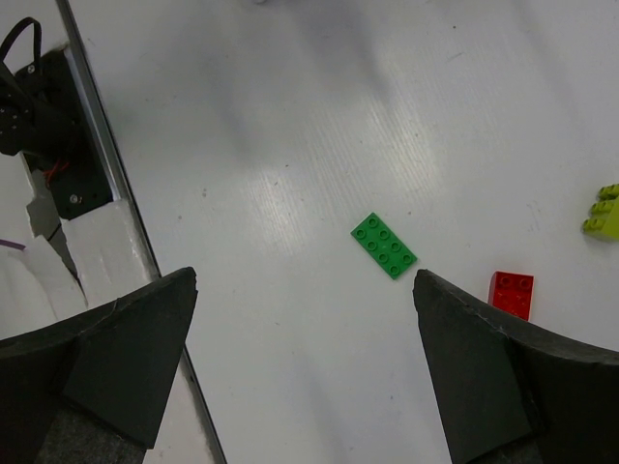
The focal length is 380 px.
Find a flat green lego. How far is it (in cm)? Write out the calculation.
Location: (383, 245)
Edges: (360, 222), (406, 270)
Span in pixels = sqrt((406 - 360)**2 + (270 - 222)**2) = 66 px
Physical span ~ 6.5 cm
Distance from the camera = focal length * physical span / span in pixels = 380 * 6.5 / 66 = 37.4 cm
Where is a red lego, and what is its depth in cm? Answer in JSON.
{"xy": [511, 295], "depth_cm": 34.1}
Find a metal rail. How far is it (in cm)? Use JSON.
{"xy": [102, 144], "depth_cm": 44.5}
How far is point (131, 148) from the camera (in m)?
0.444
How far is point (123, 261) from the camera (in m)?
0.437
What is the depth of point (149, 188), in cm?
43.8
